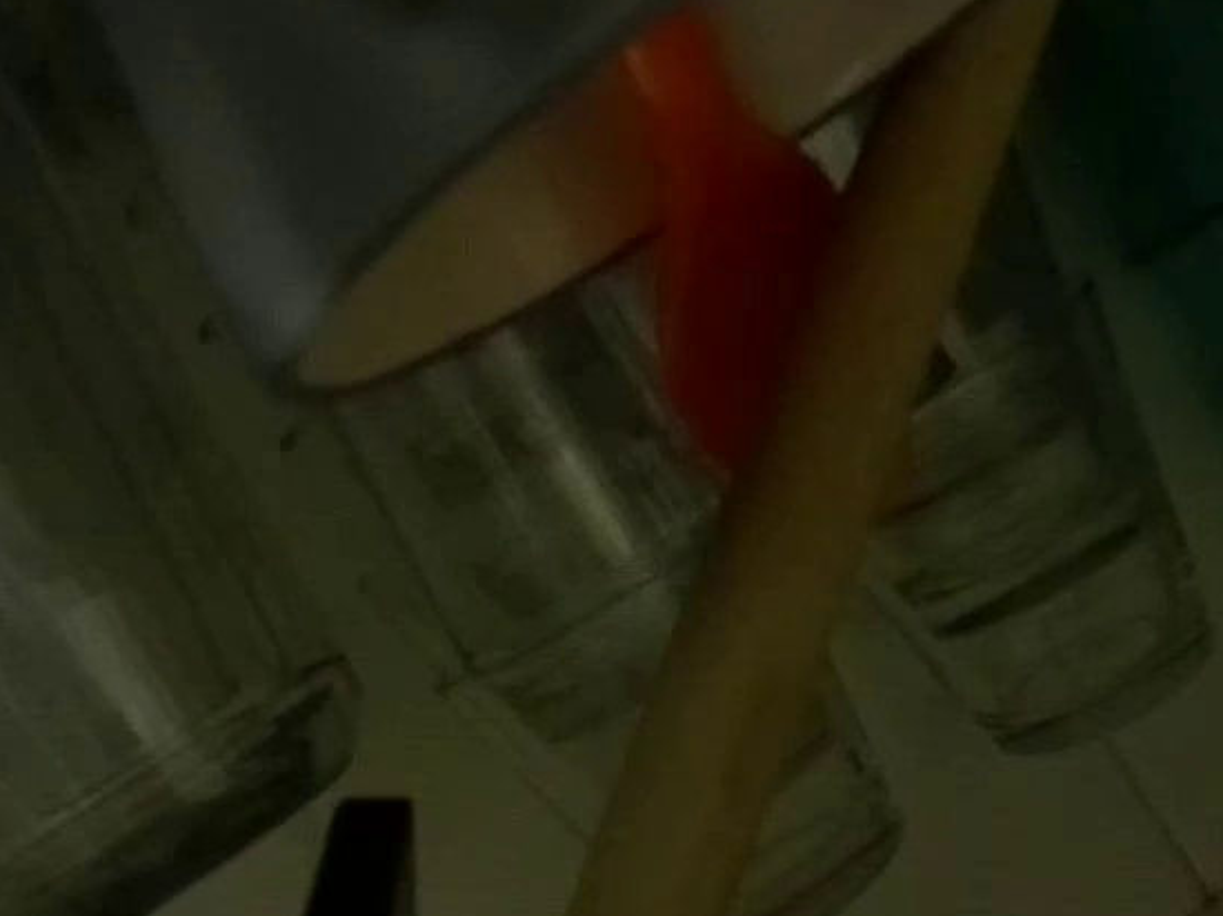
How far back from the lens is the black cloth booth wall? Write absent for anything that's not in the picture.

absent

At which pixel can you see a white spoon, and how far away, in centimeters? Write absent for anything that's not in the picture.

absent

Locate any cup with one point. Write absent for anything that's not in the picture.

[443, 81]

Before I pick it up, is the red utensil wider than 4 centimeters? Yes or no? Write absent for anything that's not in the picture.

No

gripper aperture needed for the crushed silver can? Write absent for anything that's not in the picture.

absent

